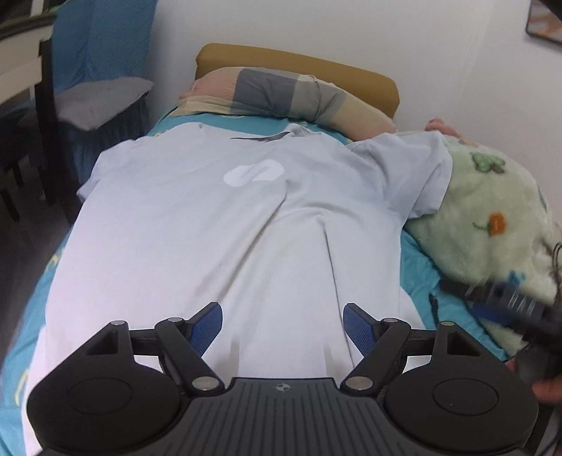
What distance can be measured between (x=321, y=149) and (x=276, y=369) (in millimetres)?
429

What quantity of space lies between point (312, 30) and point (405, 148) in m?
0.795

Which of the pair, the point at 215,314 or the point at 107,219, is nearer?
the point at 215,314

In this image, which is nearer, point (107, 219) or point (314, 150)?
point (107, 219)

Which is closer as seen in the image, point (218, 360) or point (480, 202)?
point (218, 360)

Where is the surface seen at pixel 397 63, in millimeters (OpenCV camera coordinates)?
(505, -805, 876)

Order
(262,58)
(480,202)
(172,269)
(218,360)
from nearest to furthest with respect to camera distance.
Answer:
(218,360) < (172,269) < (480,202) < (262,58)

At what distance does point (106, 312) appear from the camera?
218mm

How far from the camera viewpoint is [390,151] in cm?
46.0

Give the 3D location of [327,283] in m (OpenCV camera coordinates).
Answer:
(0.052, 0.045, 0.302)

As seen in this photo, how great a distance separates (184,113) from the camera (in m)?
0.593

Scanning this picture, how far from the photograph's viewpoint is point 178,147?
0.442m

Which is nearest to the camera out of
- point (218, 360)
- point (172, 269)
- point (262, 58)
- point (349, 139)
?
point (218, 360)

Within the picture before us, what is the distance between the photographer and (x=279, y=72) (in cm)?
70.0

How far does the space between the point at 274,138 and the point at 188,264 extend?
361mm

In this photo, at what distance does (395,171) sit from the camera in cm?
43.2

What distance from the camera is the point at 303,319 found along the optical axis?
264 mm

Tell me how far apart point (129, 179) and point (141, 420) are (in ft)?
1.323

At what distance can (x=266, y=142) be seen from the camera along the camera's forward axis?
0.473 m

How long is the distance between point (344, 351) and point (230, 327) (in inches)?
4.62

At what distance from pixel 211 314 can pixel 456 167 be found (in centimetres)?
46.7

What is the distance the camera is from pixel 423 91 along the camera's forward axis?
0.951 metres

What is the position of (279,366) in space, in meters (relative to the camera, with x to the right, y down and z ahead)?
(-0.004, 0.114, 0.226)
